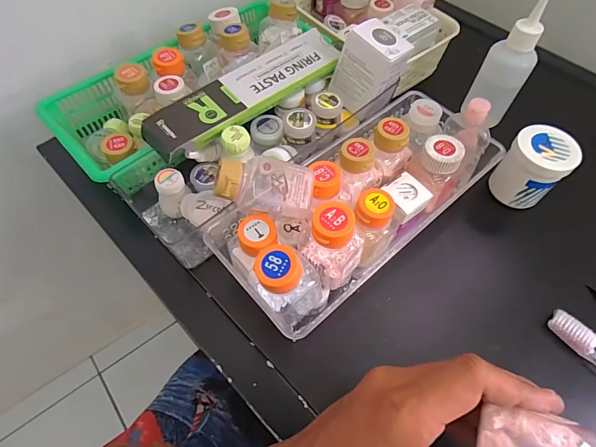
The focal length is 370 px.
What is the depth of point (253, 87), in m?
0.340
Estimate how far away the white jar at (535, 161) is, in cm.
36.5
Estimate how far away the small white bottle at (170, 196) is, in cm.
34.6
